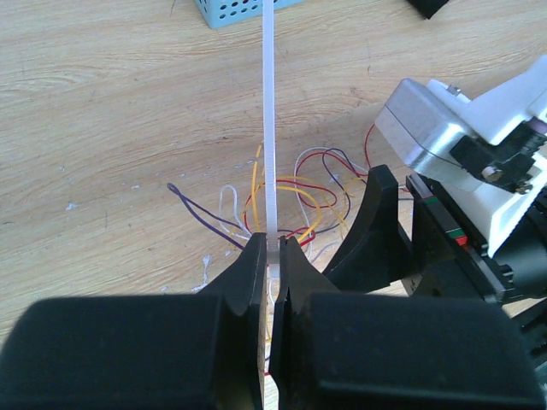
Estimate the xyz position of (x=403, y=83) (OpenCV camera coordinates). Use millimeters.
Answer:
(55, -52, 141)

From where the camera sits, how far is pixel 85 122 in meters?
0.371

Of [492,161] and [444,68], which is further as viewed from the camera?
[444,68]

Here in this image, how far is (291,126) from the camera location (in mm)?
420

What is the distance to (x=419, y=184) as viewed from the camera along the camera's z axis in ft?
0.614

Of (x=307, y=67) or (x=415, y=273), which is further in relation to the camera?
(x=307, y=67)

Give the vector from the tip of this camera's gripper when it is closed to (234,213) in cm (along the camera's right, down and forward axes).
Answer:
(-3.9, -0.9, 23.2)

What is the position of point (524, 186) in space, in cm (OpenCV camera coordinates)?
(10.0, -0.8, 13.2)

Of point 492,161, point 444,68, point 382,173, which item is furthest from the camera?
point 444,68

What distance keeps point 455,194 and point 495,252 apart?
0.110 feet

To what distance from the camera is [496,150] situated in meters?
0.121

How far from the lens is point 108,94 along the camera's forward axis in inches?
15.07

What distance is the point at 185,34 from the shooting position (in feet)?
1.376

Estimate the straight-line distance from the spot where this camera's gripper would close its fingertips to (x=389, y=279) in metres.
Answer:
0.132

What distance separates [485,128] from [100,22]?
1.464 feet

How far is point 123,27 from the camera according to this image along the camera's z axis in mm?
404

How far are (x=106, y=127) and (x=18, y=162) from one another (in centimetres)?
9.4

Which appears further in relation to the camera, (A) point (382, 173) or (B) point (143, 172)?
(B) point (143, 172)

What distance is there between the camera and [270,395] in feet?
1.137

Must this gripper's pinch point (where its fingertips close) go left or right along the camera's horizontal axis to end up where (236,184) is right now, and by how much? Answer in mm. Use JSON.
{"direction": "left", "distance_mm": 37}

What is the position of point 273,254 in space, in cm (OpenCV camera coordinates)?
(0.0, 1.7, 11.6)

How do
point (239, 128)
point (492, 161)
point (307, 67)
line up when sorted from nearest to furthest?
point (492, 161) < point (239, 128) < point (307, 67)

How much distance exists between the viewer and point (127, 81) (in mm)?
391

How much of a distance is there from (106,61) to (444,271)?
1.371 feet

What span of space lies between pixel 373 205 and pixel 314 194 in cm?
21.0

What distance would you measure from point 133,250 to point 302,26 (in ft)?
1.198

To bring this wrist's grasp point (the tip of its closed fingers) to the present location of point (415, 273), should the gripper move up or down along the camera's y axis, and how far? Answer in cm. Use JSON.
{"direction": "down", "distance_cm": 2.4}
